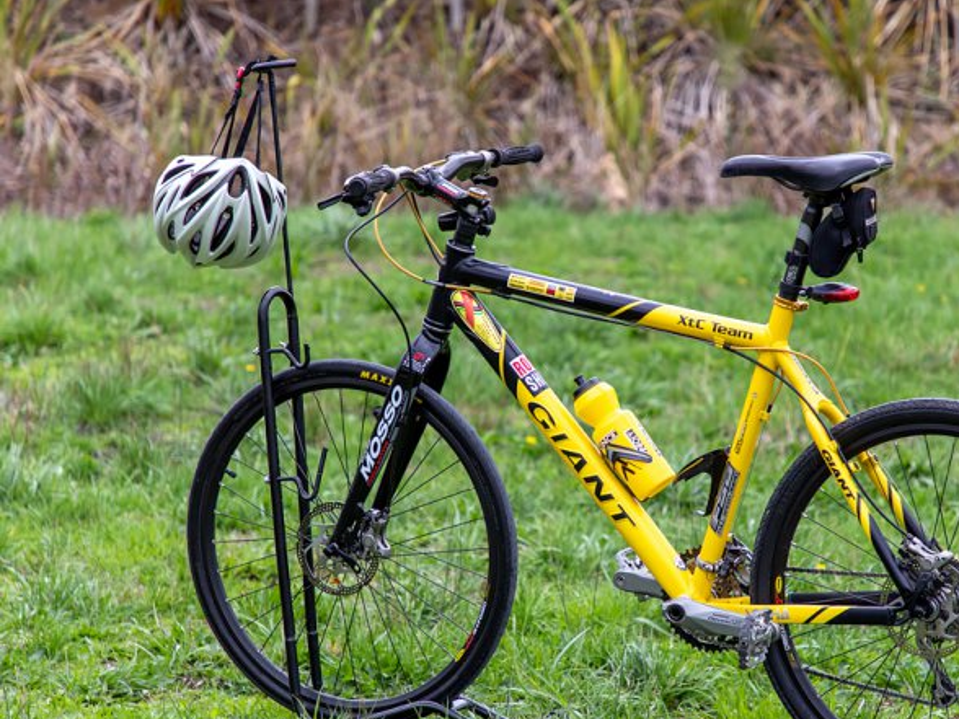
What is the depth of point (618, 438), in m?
7.059
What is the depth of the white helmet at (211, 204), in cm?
680.9
